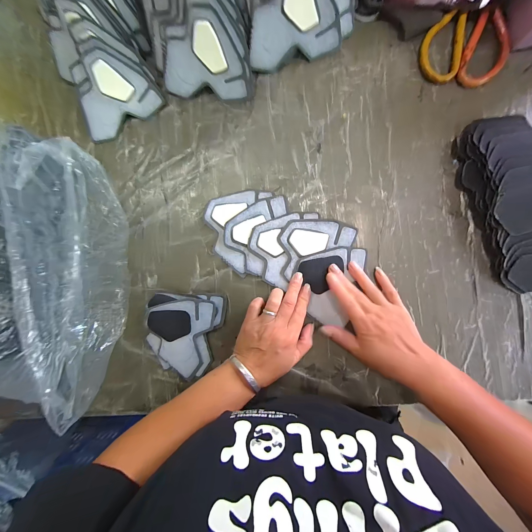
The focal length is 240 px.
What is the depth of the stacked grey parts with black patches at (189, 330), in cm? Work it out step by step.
Opposite edges: (187, 294), (187, 381)
True size: about 13.1 cm
Size in pixels = 381 - 294 = 87 px
Depth = focal length * true size / size in pixels = 240 * 13.1 / 87 = 36.1 cm
